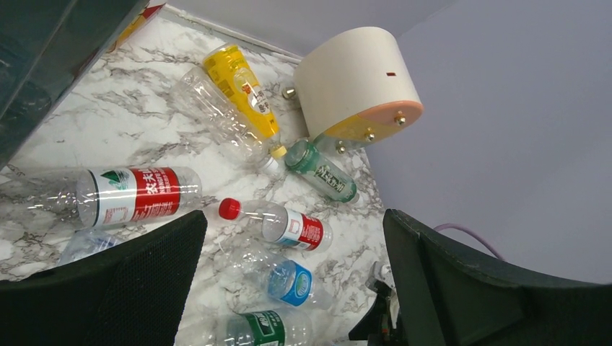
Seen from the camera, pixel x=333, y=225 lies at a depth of 705 millimetres.
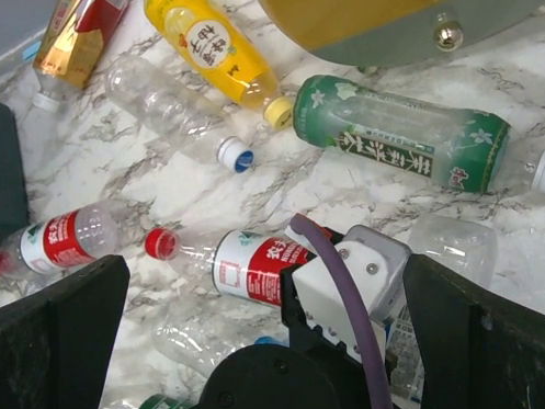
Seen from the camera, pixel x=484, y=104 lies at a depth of 407 millimetres.
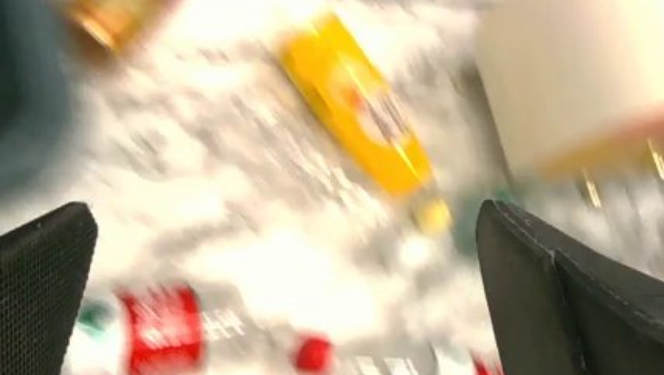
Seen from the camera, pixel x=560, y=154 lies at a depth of 563 millimetres.
